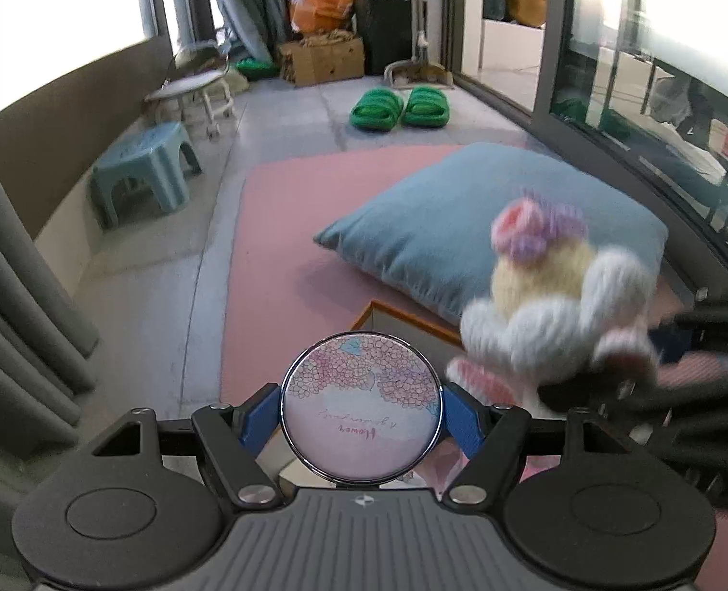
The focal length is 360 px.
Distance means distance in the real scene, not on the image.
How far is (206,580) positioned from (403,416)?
99mm

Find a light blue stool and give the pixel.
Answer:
[140,171]

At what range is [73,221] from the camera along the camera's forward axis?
595mm

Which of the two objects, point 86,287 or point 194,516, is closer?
point 194,516

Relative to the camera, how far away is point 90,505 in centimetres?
4.4

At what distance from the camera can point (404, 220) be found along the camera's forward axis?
1.398ft

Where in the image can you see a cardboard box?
(321, 60)

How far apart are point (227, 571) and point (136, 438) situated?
57 millimetres

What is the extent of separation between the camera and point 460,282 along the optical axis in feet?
1.250

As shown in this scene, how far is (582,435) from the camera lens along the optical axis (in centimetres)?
7.2

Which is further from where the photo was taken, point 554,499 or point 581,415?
point 581,415

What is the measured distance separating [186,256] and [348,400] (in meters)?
0.498

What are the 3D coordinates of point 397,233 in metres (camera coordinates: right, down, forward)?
(0.039, -0.072, 0.414)

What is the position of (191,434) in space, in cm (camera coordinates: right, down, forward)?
(-4.8, 3.8, 8.6)

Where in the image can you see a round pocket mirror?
[362, 409]

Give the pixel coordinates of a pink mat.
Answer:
[275, 252]

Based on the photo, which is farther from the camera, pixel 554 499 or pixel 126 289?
pixel 126 289

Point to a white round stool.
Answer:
(192,87)

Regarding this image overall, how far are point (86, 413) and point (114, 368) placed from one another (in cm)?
7.5

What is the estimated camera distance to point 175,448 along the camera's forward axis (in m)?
0.085

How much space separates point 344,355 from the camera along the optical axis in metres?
0.139

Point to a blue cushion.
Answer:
(438, 219)

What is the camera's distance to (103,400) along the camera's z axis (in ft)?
1.165
